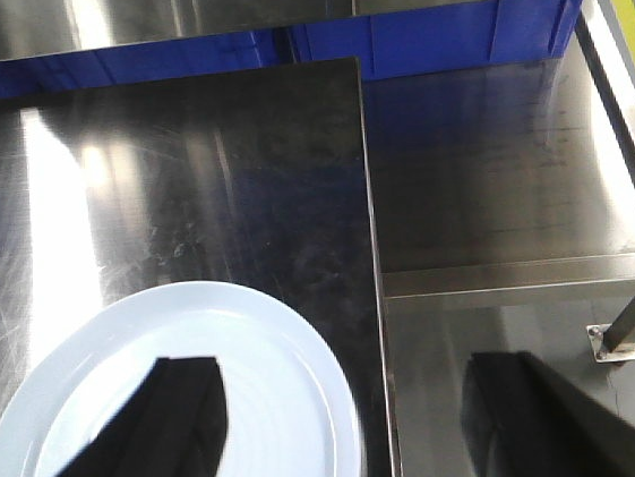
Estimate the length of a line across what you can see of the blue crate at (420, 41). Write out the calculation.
Actual size ≈ 45.5 cm
Edge pixels: (296, 58), (574, 21)
Apparent size = √((574 - 296)² + (58 - 21)²) = 280 px
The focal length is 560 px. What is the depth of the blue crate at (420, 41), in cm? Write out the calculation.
Depth = focal length · actual size / apparent size = 560 · 45.5 / 280 = 91.0 cm
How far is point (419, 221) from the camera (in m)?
0.853
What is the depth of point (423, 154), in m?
0.925
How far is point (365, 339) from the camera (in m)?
0.309
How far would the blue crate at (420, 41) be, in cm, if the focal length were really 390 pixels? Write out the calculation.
Depth = focal length · actual size / apparent size = 390 · 45.5 / 280 = 63.4 cm
